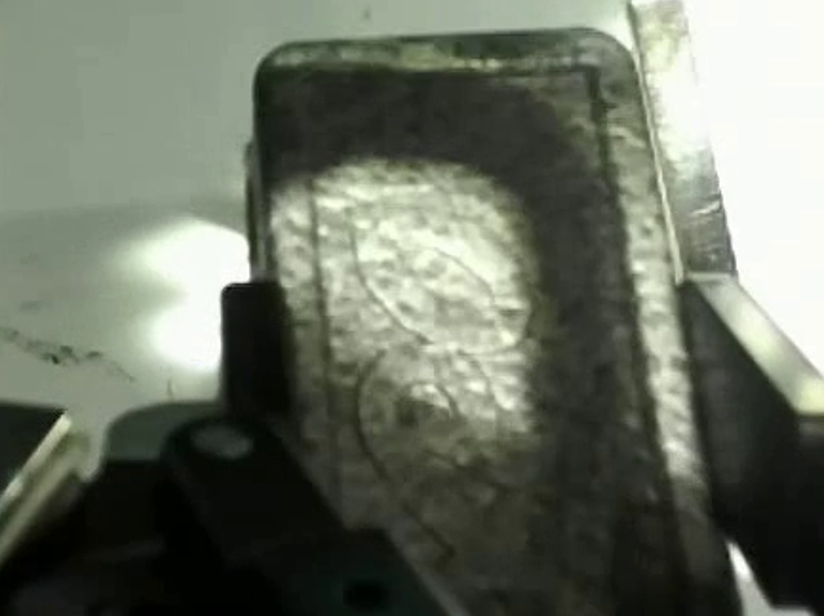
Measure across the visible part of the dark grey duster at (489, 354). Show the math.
Physical size ~ 4.3 cm
Opposite edges: (288, 388), (680, 322)
Size in the image = sqrt((680 - 288)**2 + (388 - 322)**2) = 398 px
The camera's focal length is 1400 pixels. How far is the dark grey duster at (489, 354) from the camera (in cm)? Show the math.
Distance = focal length * physical size / size in the image = 1400 * 4.3 / 398 = 15.1 cm
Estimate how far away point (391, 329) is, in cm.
15.2
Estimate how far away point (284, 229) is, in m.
0.158
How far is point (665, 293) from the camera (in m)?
0.154
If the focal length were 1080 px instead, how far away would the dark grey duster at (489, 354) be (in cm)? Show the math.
Distance = focal length * physical size / size in the image = 1080 * 4.3 / 398 = 11.7 cm
